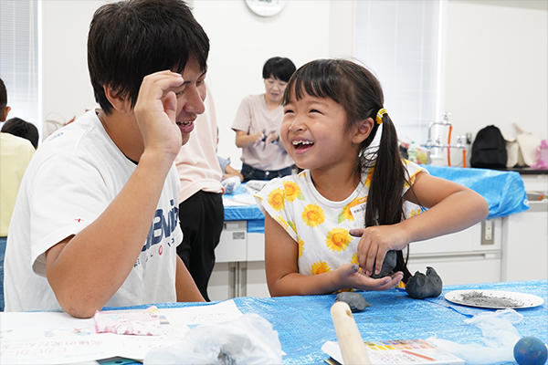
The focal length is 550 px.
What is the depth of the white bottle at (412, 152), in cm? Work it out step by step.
Edges: (412, 141), (412, 161)
Physical span ≈ 14.1 cm
Apparent span = 161 − 141 = 20 px
Depth = focal length × physical span / apparent span = 550 × 14.1 / 20 = 387.8 cm
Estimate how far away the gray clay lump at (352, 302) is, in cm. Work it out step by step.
Edges: (339, 292), (365, 310)
Physical span ≈ 5.2 cm
Apparent span = √((365 − 339)² + (310 − 292)²) = 32 px
Depth = focal length × physical span / apparent span = 550 × 5.2 / 32 = 89.4 cm
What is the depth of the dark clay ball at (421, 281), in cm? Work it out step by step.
Edges: (405, 284), (442, 284)
Physical span ≈ 6.9 cm
Apparent span = 442 − 405 = 37 px
Depth = focal length × physical span / apparent span = 550 × 6.9 / 37 = 102.6 cm
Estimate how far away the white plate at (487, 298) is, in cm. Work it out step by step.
Edges: (444, 298), (544, 301)
Physical span ≈ 18.3 cm
Apparent span = √((544 − 444)² + (301 − 298)²) = 100 px
Depth = focal length × physical span / apparent span = 550 × 18.3 / 100 = 100.7 cm
